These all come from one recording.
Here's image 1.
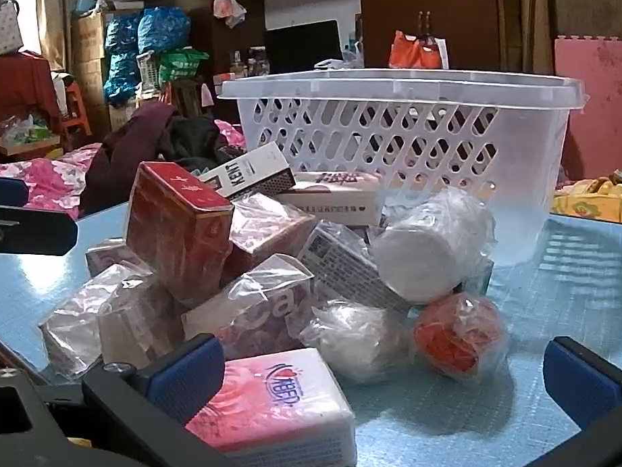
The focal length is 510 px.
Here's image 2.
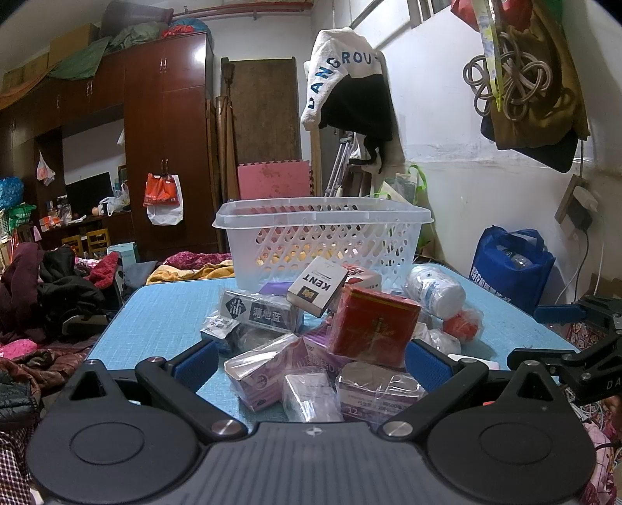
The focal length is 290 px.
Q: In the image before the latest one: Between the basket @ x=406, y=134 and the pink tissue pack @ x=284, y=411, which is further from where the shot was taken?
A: The basket.
